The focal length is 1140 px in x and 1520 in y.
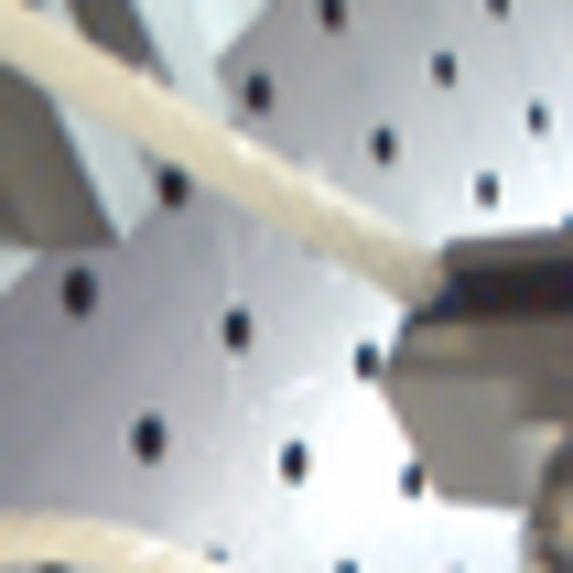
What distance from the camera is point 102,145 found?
16.2 centimetres

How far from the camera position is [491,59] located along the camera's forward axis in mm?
264

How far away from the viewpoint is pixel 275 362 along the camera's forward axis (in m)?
0.220

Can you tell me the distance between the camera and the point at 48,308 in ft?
0.614

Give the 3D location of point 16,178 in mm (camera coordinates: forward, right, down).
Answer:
(174, -42, -13)

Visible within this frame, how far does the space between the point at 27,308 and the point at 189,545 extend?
47mm

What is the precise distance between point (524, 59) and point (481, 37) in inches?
0.67

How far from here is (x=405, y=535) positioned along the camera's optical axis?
24.4cm

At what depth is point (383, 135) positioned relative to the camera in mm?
244

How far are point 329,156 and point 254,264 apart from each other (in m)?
0.026

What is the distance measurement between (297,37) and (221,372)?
5.3 centimetres

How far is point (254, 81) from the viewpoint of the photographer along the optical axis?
221mm

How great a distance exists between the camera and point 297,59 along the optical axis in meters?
0.224

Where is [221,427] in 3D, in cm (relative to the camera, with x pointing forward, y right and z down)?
(21.1, -1.2, 2.0)

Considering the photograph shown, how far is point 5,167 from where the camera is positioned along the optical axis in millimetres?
175

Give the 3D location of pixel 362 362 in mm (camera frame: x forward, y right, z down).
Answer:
(242, 16, 12)

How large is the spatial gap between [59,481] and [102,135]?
0.050 m
